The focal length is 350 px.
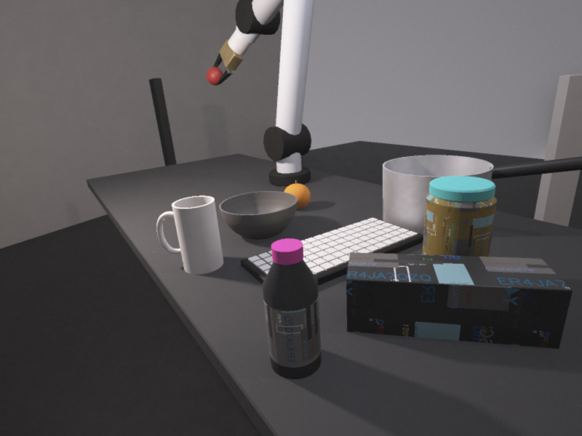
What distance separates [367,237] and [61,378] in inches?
56.49

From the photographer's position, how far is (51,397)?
131.4 centimetres

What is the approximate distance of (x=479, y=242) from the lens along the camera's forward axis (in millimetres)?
428

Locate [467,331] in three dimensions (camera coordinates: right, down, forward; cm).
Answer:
(19.1, 12.3, 38.2)

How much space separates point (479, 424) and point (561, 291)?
15.6 centimetres

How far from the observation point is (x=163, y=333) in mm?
1631

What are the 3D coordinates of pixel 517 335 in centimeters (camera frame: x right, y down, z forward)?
(23.8, 12.3, 37.2)

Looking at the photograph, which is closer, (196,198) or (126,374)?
(196,198)

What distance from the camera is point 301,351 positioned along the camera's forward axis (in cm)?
34.2

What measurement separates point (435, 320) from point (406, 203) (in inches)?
12.01

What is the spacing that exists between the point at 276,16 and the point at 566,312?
3.658ft

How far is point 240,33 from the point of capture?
1146mm

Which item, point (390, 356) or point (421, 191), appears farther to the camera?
point (421, 191)

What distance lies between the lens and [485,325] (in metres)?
0.38

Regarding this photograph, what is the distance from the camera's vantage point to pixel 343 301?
476mm

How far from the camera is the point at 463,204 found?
41.6 centimetres

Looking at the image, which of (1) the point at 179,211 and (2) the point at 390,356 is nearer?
(2) the point at 390,356

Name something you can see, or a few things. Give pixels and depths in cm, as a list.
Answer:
- box [457, 298]: 37.1 cm
- mug [195, 234]: 55.1 cm
- bottle [292, 312]: 32.6 cm
- jar [459, 216]: 41.9 cm
